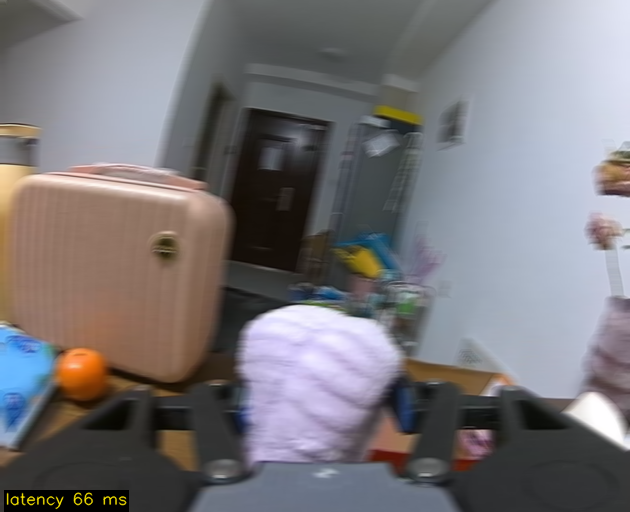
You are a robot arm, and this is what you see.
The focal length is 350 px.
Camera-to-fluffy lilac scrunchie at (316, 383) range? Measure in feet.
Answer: around 0.3 ft
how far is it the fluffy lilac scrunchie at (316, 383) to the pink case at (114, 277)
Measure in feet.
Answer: around 1.1 ft
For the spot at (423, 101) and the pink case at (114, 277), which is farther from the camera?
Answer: the spot at (423, 101)
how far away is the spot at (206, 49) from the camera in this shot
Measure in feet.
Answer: around 8.4 ft
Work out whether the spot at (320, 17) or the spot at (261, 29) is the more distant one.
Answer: the spot at (261, 29)
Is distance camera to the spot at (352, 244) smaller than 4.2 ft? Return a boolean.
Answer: false
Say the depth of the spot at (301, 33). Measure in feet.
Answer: around 10.1 ft
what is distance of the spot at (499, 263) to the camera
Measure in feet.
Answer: around 4.3 ft
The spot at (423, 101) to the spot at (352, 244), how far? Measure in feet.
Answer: around 4.9 ft
